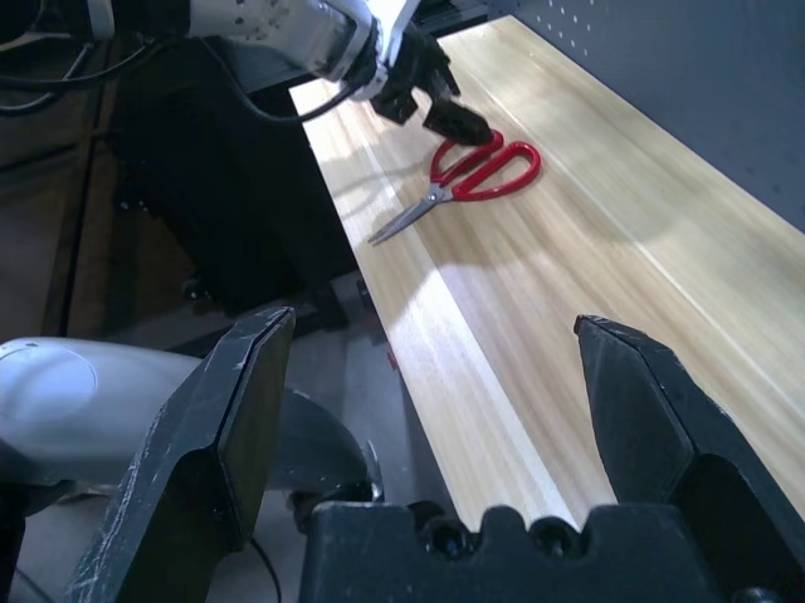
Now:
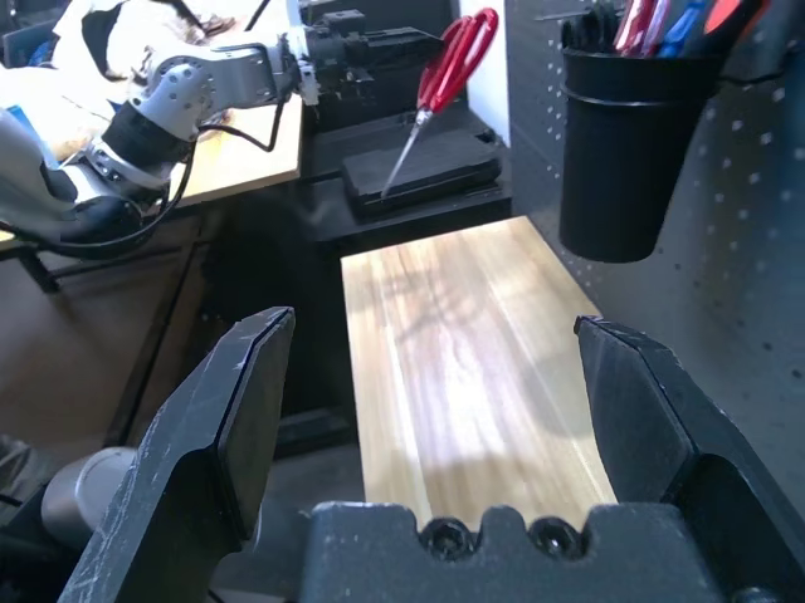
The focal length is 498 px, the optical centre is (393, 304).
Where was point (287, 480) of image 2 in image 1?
hidden
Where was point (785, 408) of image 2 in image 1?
out of view
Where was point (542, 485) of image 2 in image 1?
[622, 298]
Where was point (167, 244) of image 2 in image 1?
[57, 143]
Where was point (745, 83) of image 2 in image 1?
out of view
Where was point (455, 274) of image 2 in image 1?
hidden
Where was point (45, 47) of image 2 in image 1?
out of view
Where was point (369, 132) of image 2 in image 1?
out of view
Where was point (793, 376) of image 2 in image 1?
out of view
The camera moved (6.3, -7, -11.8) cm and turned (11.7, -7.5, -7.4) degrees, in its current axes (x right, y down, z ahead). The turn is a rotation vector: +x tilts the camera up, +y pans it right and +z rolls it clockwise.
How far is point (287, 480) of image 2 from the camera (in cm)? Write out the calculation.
Match in image 1: hidden, so can't triangulate
Depth by eye ≈ 118.0 cm
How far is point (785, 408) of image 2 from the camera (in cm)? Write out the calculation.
Match in image 1: out of view, so can't triangulate
Depth by eye ≈ 31.6 cm
